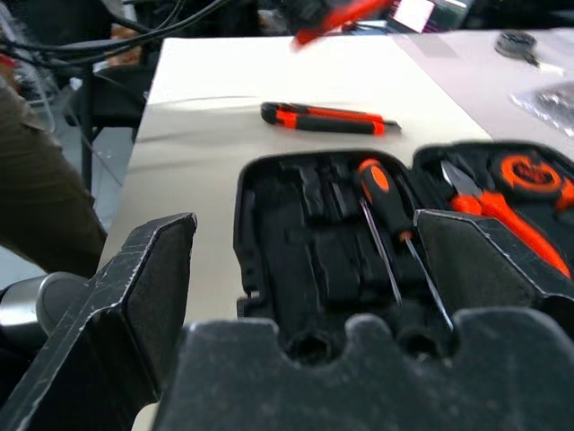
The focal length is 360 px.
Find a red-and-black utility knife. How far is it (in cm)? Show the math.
Position in the image: (293, 116)
Endpoints: (261, 112), (399, 129)
Size in pixels = √((399 − 261)² + (129 − 112)²) = 139 px
True size ≈ 15.5 cm
Distance from the camera = focal length × true size / size in pixels = 360 × 15.5 / 139 = 40.1 cm
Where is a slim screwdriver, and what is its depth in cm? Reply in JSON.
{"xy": [381, 192], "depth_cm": 27.5}
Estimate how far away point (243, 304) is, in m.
0.20
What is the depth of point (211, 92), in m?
0.45
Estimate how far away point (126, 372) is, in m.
0.06
